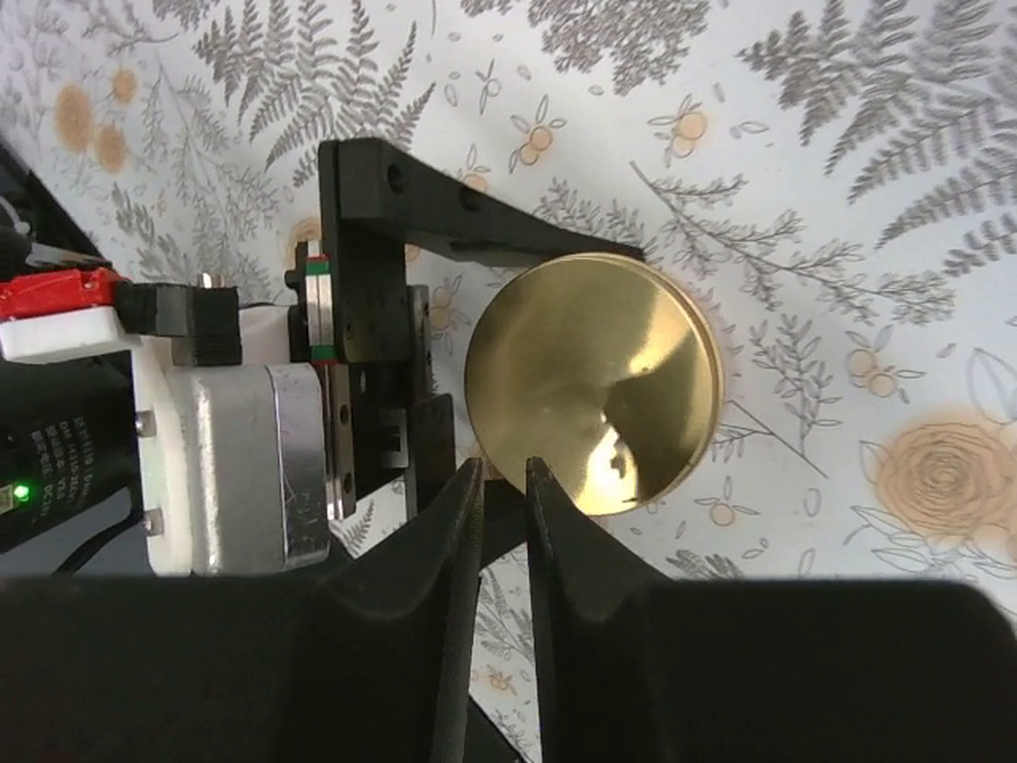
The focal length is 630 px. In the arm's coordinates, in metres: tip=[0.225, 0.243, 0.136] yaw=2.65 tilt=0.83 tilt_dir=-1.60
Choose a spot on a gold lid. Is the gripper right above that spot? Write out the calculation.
Gold lid: pixel (595, 377)
Spot straight below the gripper: (581, 425)
Offset right in the picture ≈ 0.005 m
Offset up in the picture ≈ 0.016 m
Picture right, in the arm's axes = (cos(yaw), sin(yaw)) = (cos(2.65), sin(2.65)) = (-0.882, 0.472)
Picture up, in the arm's axes = (-sin(yaw), cos(yaw)) = (-0.472, -0.882)
Move = offset right * picture right + offset up * picture up = 0.005 * (-0.882, 0.472) + 0.016 * (-0.472, -0.882) = (-0.012, -0.012) m
New position = tip + move = (0.225, 0.243) + (-0.012, -0.012) = (0.213, 0.231) m
Length of the move = sqrt((-0.012)^2 + (-0.012)^2) = 0.017 m
Lined up (within 0.02 m)? 0.017 < 0.02, so yes
